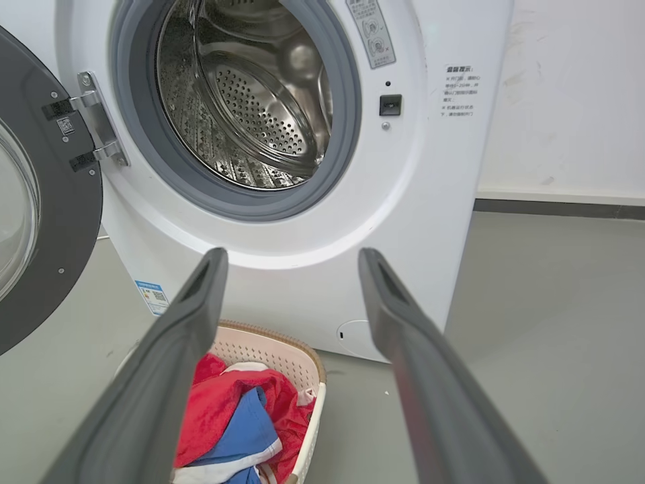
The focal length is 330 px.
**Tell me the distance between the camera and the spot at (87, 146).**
43.2 cm

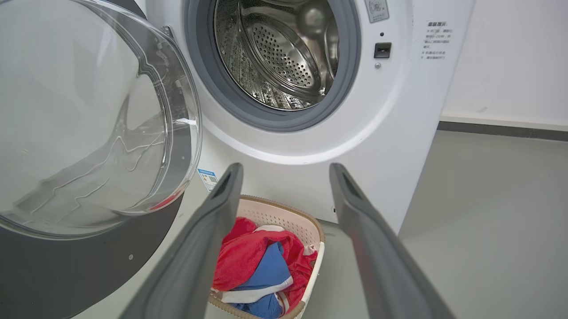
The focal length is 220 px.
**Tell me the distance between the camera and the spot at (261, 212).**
58.1 cm

